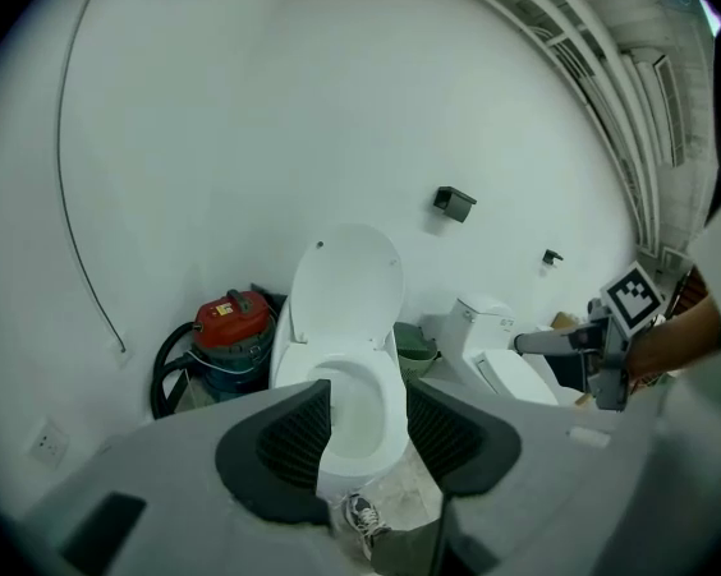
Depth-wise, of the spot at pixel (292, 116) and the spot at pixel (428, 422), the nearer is the spot at pixel (428, 422).
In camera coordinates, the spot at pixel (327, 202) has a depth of eighty-three centimetres.
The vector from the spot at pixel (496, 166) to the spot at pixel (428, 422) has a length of one hundred thirty-one centimetres.
